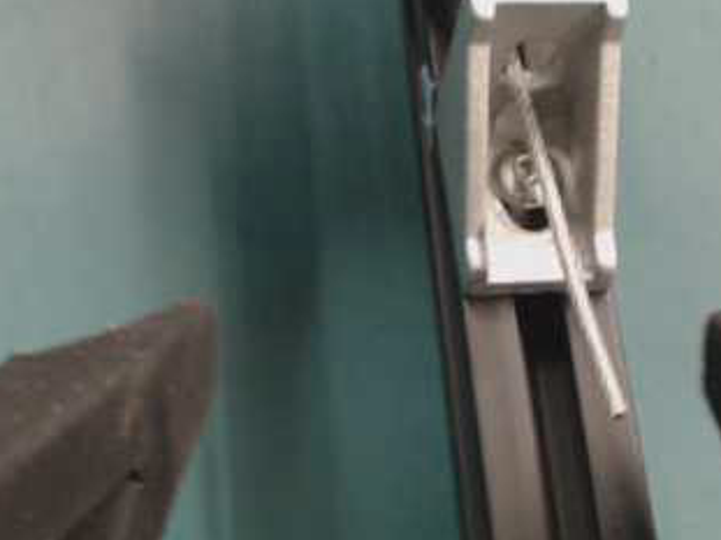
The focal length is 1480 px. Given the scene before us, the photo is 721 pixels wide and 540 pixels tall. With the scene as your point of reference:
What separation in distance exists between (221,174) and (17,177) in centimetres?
3.0

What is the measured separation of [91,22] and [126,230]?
3.9 centimetres

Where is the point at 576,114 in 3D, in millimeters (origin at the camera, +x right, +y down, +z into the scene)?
(27, -19, 183)

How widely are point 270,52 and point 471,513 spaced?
9.5cm

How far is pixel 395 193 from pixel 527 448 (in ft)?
0.22

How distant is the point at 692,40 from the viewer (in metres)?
0.25

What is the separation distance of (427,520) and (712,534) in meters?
0.04

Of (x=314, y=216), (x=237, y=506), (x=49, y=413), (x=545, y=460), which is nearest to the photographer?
(x=49, y=413)

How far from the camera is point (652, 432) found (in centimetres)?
21.3

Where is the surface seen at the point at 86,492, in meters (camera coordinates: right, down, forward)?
(-0.024, 0.020, 0.132)

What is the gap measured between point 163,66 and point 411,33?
0.04 metres

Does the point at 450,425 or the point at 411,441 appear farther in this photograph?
the point at 411,441

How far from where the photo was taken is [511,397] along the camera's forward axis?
17.4cm

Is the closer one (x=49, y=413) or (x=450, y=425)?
(x=49, y=413)

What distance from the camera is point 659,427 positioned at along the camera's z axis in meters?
0.21

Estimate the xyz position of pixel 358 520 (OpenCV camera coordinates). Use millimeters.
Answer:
(0, 34, 201)

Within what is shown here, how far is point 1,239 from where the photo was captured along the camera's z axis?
21.7 centimetres

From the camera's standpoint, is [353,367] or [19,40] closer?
[353,367]

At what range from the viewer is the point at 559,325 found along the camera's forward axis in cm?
18.1

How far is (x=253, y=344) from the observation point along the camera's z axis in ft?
0.70

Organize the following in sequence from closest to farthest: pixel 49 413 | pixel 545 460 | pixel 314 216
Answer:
pixel 49 413, pixel 545 460, pixel 314 216

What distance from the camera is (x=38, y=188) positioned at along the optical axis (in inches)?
8.75

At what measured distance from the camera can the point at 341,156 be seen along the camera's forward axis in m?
0.23
